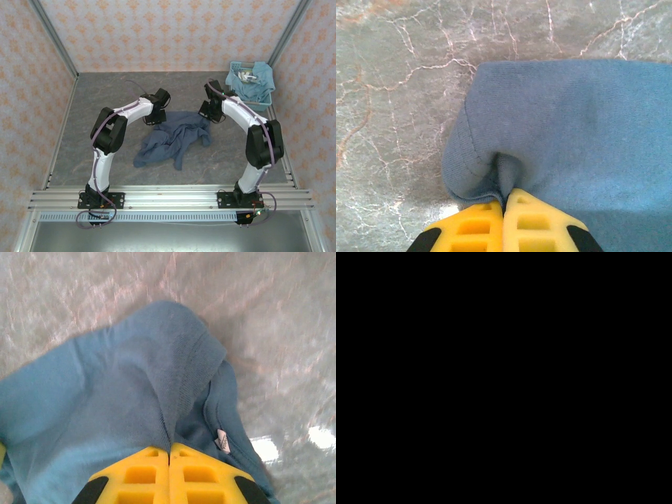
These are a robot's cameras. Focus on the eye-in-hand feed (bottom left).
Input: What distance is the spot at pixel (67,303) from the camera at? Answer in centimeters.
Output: 18.3cm
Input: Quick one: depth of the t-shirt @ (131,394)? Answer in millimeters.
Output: 159mm
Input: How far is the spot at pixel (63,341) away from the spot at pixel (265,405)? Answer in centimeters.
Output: 18.6cm
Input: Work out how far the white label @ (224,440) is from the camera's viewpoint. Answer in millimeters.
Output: 157mm
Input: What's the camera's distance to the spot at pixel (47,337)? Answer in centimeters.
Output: 19.6cm
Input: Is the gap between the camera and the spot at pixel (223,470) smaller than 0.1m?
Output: yes
